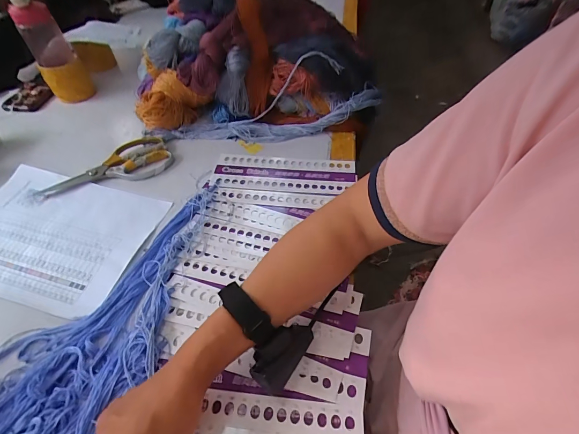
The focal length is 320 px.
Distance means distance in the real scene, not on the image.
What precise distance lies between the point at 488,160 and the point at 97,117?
78.2cm

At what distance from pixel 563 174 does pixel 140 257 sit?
0.453 m

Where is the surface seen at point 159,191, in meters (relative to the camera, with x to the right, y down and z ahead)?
(-0.218, -0.043, 0.537)

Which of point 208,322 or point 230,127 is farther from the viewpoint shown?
point 230,127

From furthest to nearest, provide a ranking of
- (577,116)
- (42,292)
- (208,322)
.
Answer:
(42,292)
(208,322)
(577,116)

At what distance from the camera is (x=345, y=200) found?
33.9 cm

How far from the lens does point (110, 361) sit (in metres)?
0.350

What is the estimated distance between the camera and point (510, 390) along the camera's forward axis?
0.589 ft

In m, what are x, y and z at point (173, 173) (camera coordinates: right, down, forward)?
(-0.204, -0.076, 0.562)

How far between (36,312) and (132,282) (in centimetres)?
11.9

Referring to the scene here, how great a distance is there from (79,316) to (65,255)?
110 millimetres

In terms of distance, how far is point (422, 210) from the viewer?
260mm

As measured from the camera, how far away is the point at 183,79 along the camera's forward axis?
582 mm

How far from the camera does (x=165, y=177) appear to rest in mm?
556

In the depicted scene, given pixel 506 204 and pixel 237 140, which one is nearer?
pixel 506 204

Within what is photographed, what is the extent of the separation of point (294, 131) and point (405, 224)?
409 mm

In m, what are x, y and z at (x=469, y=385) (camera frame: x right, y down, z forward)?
(0.115, 0.108, 0.204)

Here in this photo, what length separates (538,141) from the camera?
17.6 centimetres

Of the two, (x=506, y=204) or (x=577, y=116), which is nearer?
(x=577, y=116)

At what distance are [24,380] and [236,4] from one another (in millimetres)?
672

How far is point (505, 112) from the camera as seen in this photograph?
0.650ft

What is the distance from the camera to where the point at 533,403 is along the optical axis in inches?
6.59

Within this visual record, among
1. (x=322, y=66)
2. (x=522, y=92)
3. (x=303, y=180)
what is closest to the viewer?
(x=522, y=92)
